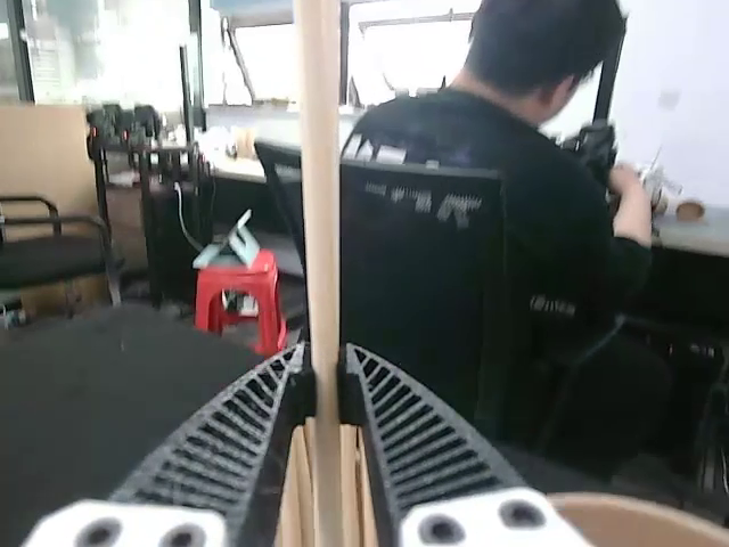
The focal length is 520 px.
camera to the stick at <320, 171> distance pls
a) 6.2 centimeters
b) 20.1 centimeters
c) 11.1 centimeters
-> c
Can you tell me whether the point at <76, 441> or the point at <112, 309> is closer to the camera?
a) the point at <112, 309>
b) the point at <76, 441>
-> b
depth of the point at <160, 490>
a) 0.8 centimeters
b) 1.7 centimeters
c) 8.2 centimeters
d) 3.8 centimeters
-> c
Give the depth of the point at <34, 32> relative to the camera.
a) 82.1 centimeters
b) 238.1 centimeters
c) 405.7 centimeters
d) 139.8 centimeters
-> b
is the camera less than 50 centimeters away from the point at <635, 86>
a) Yes
b) No
-> b
